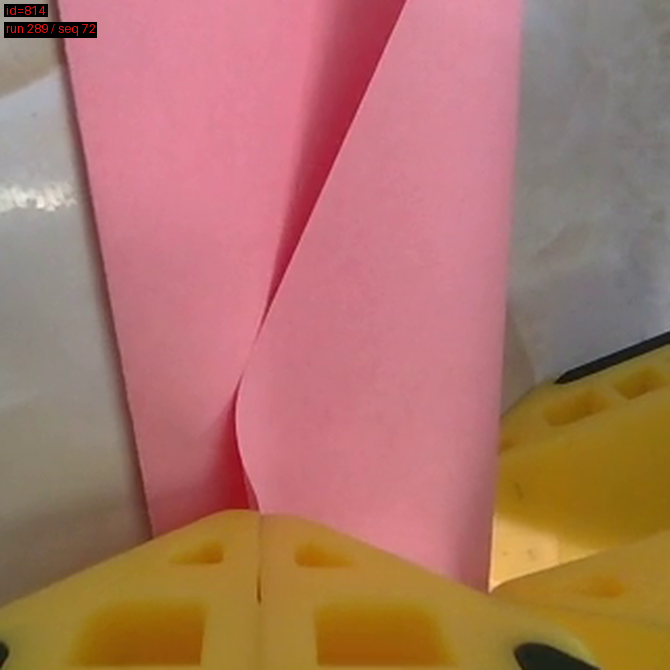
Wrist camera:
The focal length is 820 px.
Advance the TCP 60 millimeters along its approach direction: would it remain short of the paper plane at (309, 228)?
nope

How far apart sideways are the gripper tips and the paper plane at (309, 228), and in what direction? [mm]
6 millimeters right

